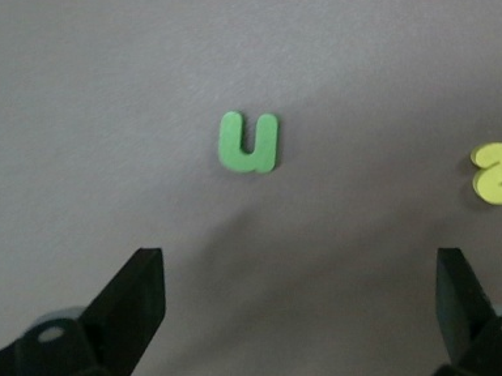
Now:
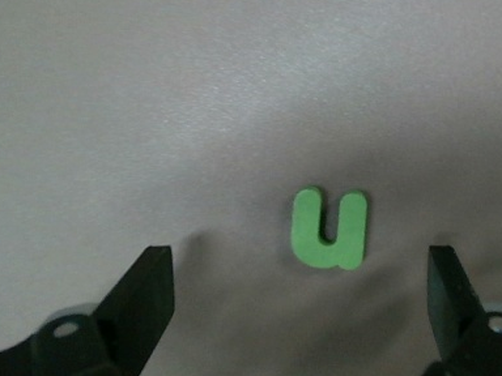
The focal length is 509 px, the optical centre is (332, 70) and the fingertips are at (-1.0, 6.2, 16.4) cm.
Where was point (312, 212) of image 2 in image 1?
[234, 130]
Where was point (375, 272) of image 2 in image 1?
[285, 177]
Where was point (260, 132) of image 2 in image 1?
[195, 69]
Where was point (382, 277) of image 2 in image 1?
[291, 182]
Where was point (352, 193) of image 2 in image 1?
[266, 115]
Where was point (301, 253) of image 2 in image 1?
[226, 161]
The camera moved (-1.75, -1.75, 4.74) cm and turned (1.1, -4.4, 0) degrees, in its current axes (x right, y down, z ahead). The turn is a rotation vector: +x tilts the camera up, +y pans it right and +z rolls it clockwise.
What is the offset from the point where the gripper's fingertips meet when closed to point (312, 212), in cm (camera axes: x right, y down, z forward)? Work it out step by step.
Match in image 1: (234, 130)
Lens distortion: small
With the camera's turn undone = (234, 130) rotated by (-1.1, 4.4, 0) degrees = (274, 139)
Disparity in y = 139 - 212 = -73 px
Pixels from centre = 139 - 70 = 69 px
Depth = (focal length * move down - pixels from centre * move ahead) / disparity = (509 * (-1.75) - 69 * 4.74) / (-73) = (-890.75 - 327.06) / (-73) = -1217.81 / (-73) = 16.7 cm
Right of the camera = (x - centre x) * depth / focal length = (312 - 332) * 16.7 / 509 = -0.7 cm
Down from the camera = (y - centre y) * depth / focal length = (212 - 70) * 16.7 / 509 = 4.7 cm
From the fingertips = (right, down, depth) - fingertips = (-0.7, 4.7, 16.7) - (-1.0, 6.2, 16.4) = (0.3, -1.5, 0.3) cm
Between the fingers? maybe
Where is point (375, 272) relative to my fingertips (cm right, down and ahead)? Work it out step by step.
Match in image 1: (285, 177)
Lens distortion: small
With the camera's turn undone = (285, 177) rotated by (-1.1, 4.4, 0) degrees = (324, 187)
Disparity in y = 187 - 272 = -85 px
Pixels from centre = 187 - 70 = 117 px
Depth = (focal length * move down - pixels from centre * move ahead) / disparity = (509 * (-1.75) - 117 * 4.74) / (-85) = (-890.75 - 554.58) / (-85) = -1445.33 / (-85) = 17.0 cm
Right of the camera = (x - centre x) * depth / focal length = (375 - 332) * 17.0 / 509 = 1.4 cm
Down from the camera = (y - centre y) * depth / focal length = (272 - 70) * 17.0 / 509 = 6.7 cm
From the fingertips = (right, down, depth) - fingertips = (1.4, 6.7, 17.0) - (-1.0, 6.2, 16.4) = (2.4, 0.5, 0.6) cm
Between the fingers? maybe
